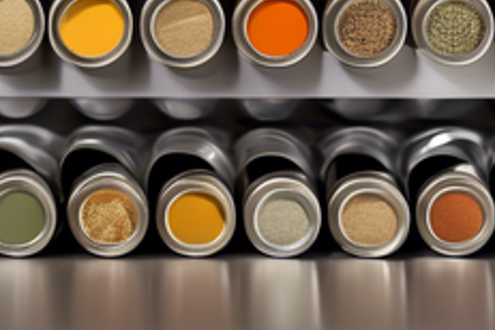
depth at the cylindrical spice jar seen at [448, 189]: 68.7 centimetres
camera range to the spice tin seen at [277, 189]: 68.2 centimetres
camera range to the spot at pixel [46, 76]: 69.8 centimetres
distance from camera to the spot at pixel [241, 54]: 68.5 centimetres
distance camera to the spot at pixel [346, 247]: 69.3 centimetres
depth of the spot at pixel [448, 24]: 67.1 centimetres
